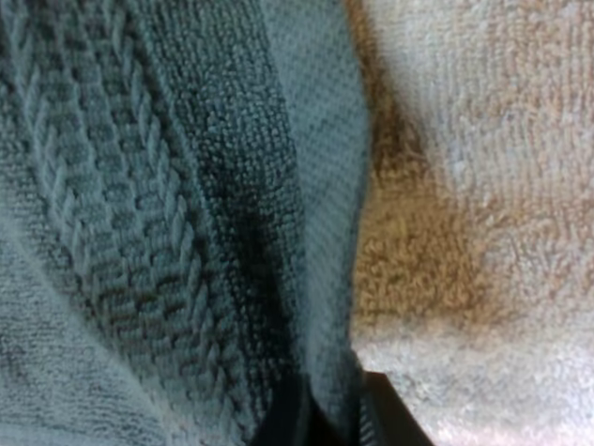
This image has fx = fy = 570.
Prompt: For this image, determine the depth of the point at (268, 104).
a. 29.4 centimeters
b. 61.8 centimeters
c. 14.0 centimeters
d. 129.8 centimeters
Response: c. 14.0 centimeters

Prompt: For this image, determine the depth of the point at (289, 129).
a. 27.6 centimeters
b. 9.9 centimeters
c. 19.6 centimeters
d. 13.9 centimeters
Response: d. 13.9 centimeters

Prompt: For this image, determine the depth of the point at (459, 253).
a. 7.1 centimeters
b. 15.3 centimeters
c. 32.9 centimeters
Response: b. 15.3 centimeters

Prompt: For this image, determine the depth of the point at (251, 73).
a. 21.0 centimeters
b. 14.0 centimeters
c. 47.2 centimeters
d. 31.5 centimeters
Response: b. 14.0 centimeters

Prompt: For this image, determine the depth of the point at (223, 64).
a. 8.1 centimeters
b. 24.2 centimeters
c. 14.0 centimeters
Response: c. 14.0 centimeters

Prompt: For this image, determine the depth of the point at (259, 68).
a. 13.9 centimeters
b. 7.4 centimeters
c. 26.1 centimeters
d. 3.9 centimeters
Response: a. 13.9 centimeters

